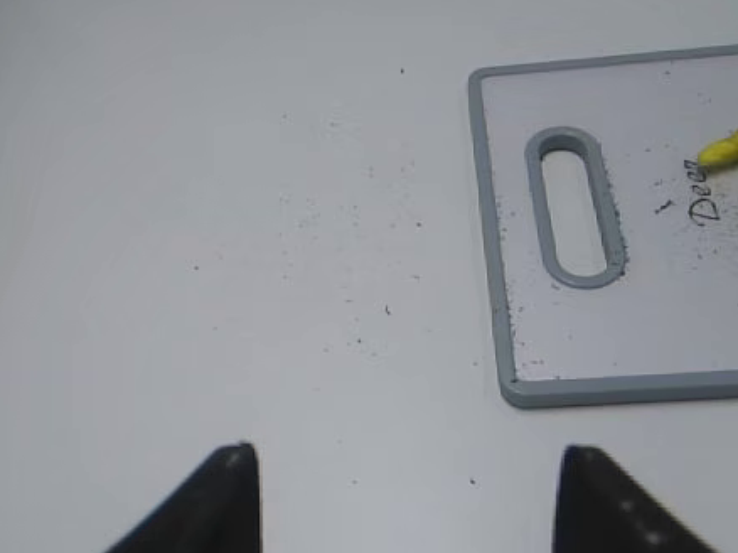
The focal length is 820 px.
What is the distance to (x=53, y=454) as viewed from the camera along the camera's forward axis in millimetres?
380

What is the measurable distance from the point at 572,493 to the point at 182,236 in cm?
37.2

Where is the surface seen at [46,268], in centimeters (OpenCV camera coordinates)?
(-17.2, -0.4, 45.0)

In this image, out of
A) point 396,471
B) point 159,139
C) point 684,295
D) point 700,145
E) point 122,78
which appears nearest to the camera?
point 396,471

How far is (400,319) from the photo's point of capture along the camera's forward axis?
0.403 meters

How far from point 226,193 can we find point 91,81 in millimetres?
147

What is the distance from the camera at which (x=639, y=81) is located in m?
0.479

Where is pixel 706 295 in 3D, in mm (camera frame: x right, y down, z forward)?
(158, 9, 383)

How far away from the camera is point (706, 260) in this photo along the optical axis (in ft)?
1.295

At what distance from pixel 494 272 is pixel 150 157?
22.0 cm

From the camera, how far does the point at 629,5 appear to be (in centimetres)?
53.0

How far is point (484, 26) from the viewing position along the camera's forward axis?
0.535 m

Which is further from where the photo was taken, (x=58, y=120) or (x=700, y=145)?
(x=58, y=120)

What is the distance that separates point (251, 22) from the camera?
1.853 feet

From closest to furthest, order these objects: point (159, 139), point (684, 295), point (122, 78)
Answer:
point (684, 295)
point (159, 139)
point (122, 78)

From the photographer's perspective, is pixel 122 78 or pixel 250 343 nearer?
pixel 250 343

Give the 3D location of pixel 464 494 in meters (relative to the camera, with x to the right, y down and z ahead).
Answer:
(0.040, 0.092, 0.345)

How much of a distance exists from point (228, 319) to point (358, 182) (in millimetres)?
109

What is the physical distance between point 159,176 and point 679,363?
0.301 meters

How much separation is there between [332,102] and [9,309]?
8.55 inches

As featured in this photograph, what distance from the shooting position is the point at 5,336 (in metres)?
0.425

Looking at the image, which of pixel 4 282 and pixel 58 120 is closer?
pixel 4 282

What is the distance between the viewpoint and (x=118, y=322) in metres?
0.421
